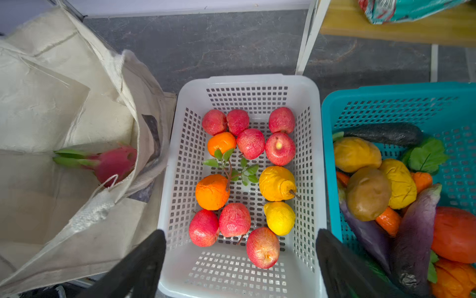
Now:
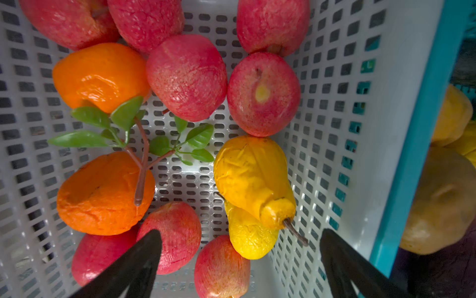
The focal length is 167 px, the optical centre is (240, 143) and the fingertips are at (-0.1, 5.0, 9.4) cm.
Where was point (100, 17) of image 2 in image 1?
[224, 125]
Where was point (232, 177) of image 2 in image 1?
[267, 179]
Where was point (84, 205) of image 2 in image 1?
[209, 185]
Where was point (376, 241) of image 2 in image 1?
[326, 205]
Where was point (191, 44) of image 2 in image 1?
[253, 130]
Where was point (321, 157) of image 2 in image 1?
[305, 179]
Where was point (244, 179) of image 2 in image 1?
[273, 178]
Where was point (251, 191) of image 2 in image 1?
[275, 181]
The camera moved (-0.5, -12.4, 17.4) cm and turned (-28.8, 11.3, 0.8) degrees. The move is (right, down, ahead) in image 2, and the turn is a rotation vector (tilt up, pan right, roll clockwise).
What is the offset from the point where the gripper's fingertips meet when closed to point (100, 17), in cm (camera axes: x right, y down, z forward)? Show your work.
Match in image 1: (224, 125)
Lens distortion: small
Without the rotation = (224, 125) rotated by (28.8, -11.3, -0.8) degrees = (180, 23)
Shift in x = 180 - 100 = 80 px
Pixels from centre = 180 - 240 = -60 px
Depth = (focal length · move right - pixels from centre · move ahead) / shift = (167 · (-0.5) - (-60) · 17.4) / 80 = (-83.5 - (-1044)) / 80 = 960.5 / 80 = 12.0 cm
Right of the camera ≈ -10.1 cm
Down from the camera ≈ -8.6 cm
Offset = (right, down, depth) - fingertips = (-10.1, -8.6, 12.0) - (-0.1, 5.0, 9.4) = (-10.0, -13.6, 2.6) cm
Would the fingertips close on that exact spot? no
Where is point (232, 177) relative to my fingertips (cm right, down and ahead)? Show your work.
Match in image 1: (267, 179)
Lens distortion: small
Without the rotation = (267, 179) rotated by (28.8, -11.3, -0.8) degrees = (233, 93)
Shift in y = 93 - 177 = -84 px
Pixels from centre = 93 - 143 = -50 px
Depth = (focal length · move down - pixels from centre · move ahead) / shift = (167 · (-12.4) - (-50) · 17.4) / (-84) = (-2070.8 - (-870)) / (-84) = -1200.8 / (-84) = 14.3 cm
Right of the camera ≈ -0.7 cm
Down from the camera ≈ 2.7 cm
Offset = (right, down, depth) - fingertips = (-0.7, 2.7, 14.3) - (-0.1, 5.0, 9.4) = (-0.6, -2.3, 4.9) cm
Would the fingertips close on that exact spot? no
